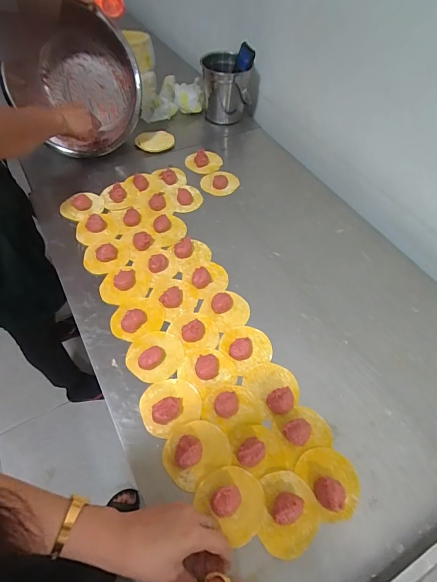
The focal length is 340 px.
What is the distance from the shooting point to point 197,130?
0.88m

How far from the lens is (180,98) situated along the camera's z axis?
845mm

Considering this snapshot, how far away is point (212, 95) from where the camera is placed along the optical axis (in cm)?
85.0

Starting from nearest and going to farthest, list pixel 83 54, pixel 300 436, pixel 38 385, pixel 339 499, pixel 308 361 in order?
pixel 339 499, pixel 300 436, pixel 308 361, pixel 83 54, pixel 38 385

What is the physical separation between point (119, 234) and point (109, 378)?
292mm

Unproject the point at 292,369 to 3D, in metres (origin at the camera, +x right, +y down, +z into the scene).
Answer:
(0.115, 0.121, 0.532)

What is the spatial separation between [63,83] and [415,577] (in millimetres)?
1120

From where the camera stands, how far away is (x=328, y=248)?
0.66 m

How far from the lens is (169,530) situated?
0.34m

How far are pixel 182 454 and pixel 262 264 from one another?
0.36 meters

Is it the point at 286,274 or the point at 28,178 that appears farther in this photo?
the point at 28,178

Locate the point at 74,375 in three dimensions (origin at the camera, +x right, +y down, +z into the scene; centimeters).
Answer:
(-46.8, 27.4, 111.7)

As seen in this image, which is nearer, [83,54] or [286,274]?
[286,274]

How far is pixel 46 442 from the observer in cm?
115.2

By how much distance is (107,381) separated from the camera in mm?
508

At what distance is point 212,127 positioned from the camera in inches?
34.32

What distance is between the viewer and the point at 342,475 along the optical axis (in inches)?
17.35

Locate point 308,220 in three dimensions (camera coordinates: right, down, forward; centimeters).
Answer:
(18.3, -14.4, 69.7)

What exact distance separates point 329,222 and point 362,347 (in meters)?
0.27

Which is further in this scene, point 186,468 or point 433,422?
point 433,422

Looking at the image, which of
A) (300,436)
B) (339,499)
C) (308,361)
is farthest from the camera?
(308,361)

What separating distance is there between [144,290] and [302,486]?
1.258 ft

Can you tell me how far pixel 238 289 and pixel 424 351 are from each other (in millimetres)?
314
